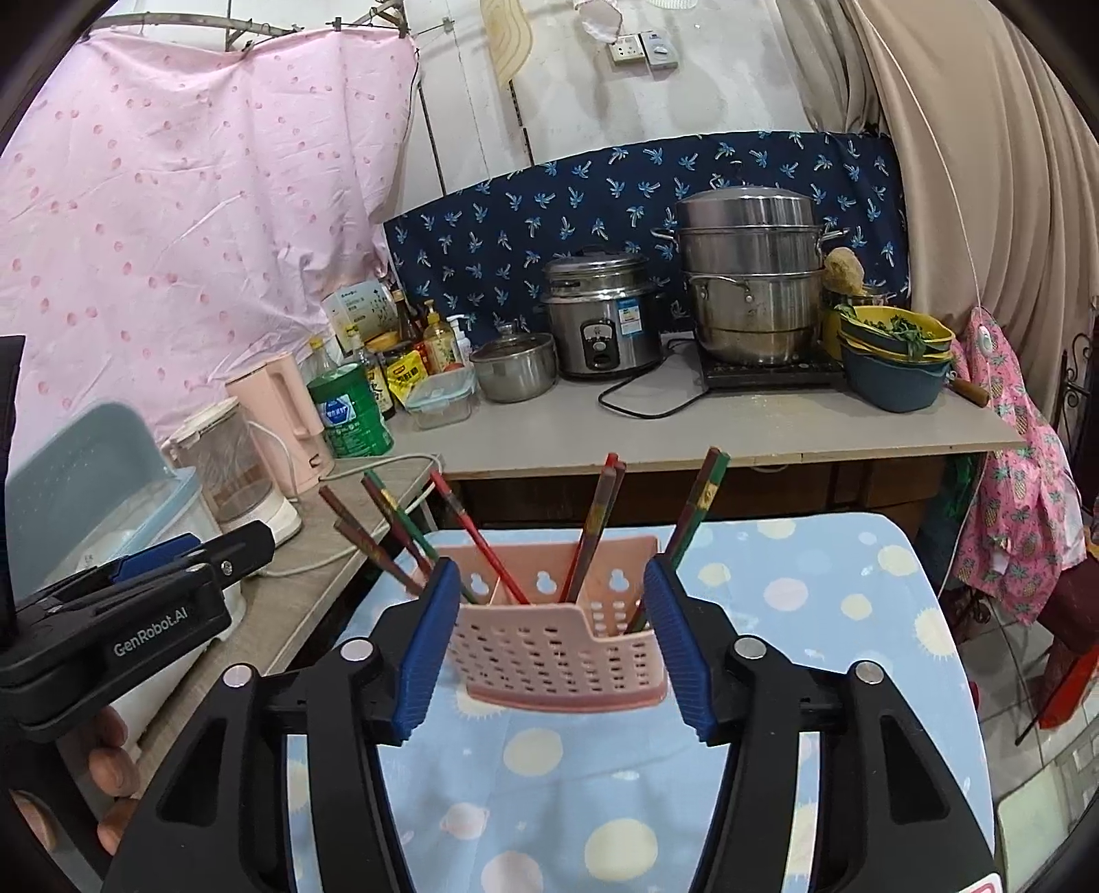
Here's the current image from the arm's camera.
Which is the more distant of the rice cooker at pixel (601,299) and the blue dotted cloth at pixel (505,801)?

The rice cooker

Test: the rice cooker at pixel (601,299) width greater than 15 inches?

No

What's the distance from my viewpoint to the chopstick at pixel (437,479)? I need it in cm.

31.6 centimetres

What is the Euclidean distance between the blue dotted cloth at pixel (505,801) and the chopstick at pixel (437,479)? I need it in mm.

267 millimetres

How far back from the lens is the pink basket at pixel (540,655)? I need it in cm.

28.8 centimetres

